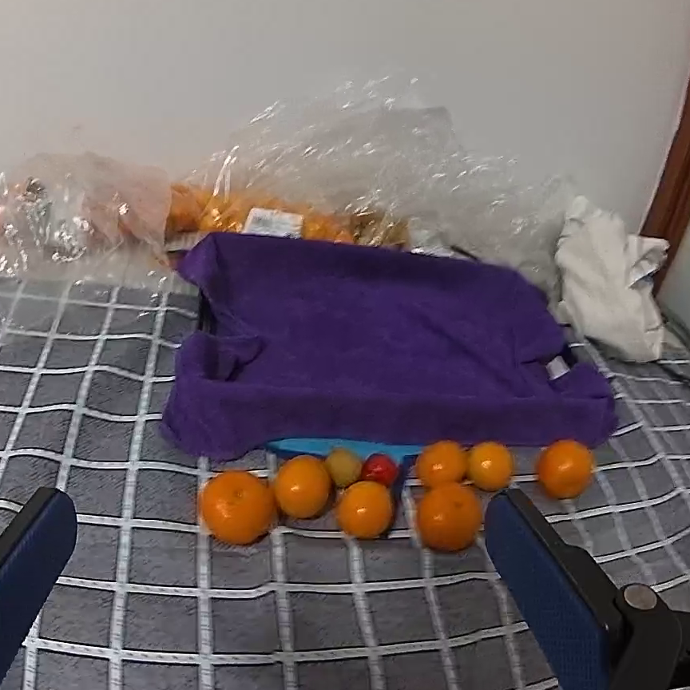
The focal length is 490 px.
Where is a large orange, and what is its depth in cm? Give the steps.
Location: (239, 505)
Opposite edges: (199, 507), (275, 507)
Span in pixels = 275 − 199 = 76 px
Real span ≈ 4.1 cm
Depth = focal length × real span ÷ span in pixels = 490 × 4.1 ÷ 76 = 26.4 cm
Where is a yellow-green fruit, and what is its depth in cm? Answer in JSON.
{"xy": [345, 466], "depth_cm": 28.6}
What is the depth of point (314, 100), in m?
0.51
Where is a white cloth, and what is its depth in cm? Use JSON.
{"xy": [607, 264], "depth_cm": 45.1}
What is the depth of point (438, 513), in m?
0.26
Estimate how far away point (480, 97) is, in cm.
52.6
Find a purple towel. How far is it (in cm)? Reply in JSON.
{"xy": [327, 340], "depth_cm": 39.6}
